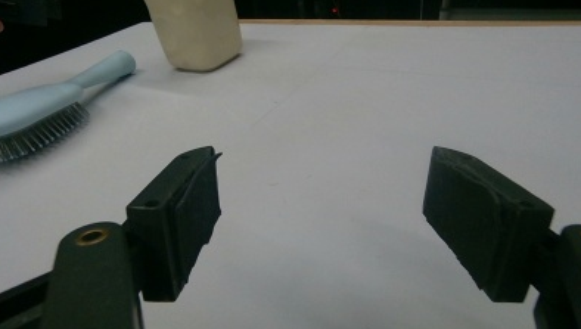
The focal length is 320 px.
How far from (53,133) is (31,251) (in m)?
0.14

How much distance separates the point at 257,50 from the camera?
1.398 ft

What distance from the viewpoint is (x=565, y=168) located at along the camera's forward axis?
18.0 cm

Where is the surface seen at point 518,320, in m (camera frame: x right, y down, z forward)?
(0.088, 0.061, 0.123)

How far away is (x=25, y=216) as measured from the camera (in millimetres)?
218

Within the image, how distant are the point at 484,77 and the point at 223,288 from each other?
0.28m

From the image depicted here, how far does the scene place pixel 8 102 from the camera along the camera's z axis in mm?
276

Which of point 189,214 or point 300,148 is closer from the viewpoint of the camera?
point 189,214

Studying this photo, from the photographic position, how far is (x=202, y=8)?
34.4 cm

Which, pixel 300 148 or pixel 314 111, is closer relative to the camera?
pixel 300 148

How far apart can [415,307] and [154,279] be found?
108 millimetres

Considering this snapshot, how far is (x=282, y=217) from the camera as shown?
0.18 metres

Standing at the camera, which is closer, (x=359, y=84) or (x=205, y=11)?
(x=359, y=84)

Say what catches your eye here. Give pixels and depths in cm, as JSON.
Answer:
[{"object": "brush", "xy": [34, 121], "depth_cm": 27.3}]

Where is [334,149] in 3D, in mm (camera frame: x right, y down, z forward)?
(31, -10, 227)

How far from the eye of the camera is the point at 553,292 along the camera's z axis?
0.209ft

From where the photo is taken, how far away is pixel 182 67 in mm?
395

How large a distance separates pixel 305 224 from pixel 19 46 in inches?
42.22
